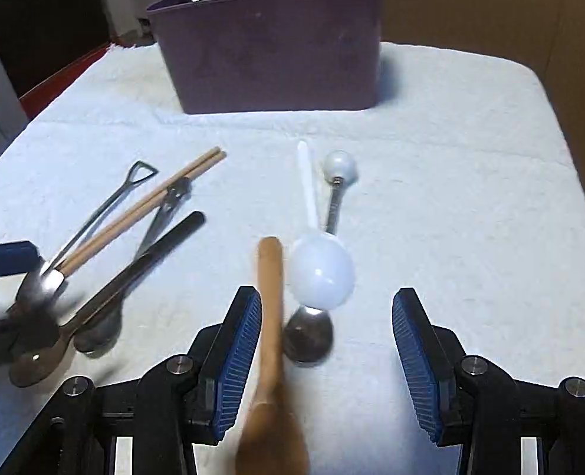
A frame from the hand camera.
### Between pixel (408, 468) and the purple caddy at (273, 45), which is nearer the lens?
pixel (408, 468)

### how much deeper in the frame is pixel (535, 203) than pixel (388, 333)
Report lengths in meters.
0.030 meters

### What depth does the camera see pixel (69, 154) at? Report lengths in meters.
0.305 meters

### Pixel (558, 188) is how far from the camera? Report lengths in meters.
0.205 meters

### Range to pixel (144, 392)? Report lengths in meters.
0.071 meters

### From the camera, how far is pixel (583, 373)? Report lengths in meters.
0.133 meters

